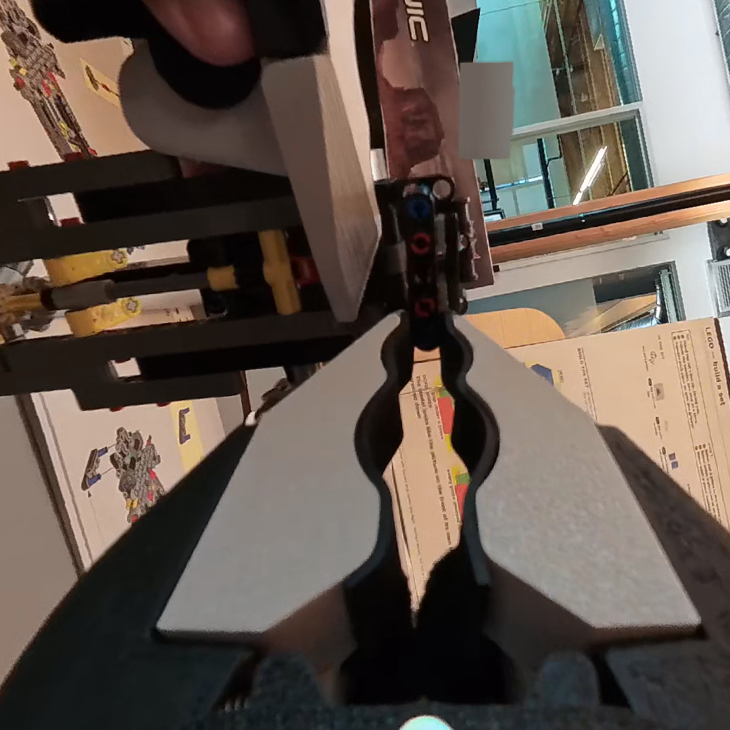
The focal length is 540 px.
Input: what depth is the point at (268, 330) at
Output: Approx. 16.2 cm
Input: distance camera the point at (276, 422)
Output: Approx. 9.9 cm
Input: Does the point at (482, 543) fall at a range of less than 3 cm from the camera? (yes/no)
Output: No
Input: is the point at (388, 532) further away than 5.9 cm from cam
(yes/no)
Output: Yes
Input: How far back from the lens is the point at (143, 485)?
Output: Approx. 38.0 cm
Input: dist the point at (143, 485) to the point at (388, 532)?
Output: Approx. 34.2 cm
